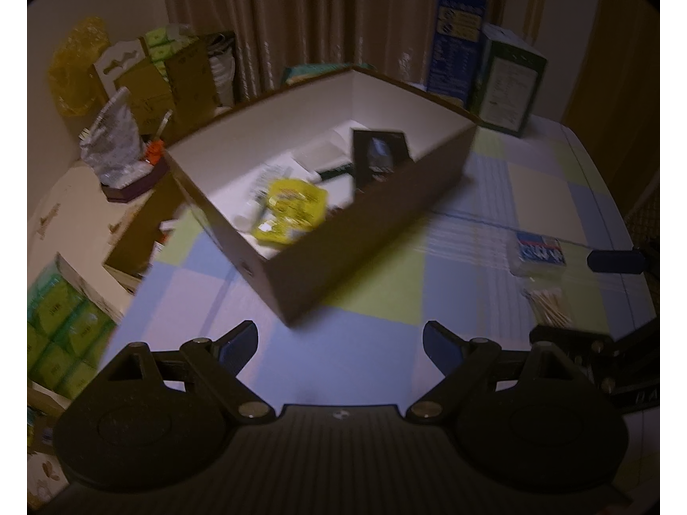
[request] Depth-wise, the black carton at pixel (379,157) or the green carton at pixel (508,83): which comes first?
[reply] The black carton.
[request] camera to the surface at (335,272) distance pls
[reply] 0.300 m.
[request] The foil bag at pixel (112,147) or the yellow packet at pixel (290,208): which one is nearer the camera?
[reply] The yellow packet.
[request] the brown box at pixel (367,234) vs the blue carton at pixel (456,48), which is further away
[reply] The blue carton.
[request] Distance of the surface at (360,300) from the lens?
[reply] 0.321 m.
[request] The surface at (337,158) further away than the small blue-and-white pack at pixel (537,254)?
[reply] Yes.
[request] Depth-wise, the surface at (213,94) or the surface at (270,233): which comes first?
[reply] The surface at (270,233).
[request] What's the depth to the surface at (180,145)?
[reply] 0.324 m.
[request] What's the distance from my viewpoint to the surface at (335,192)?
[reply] 0.412 m.
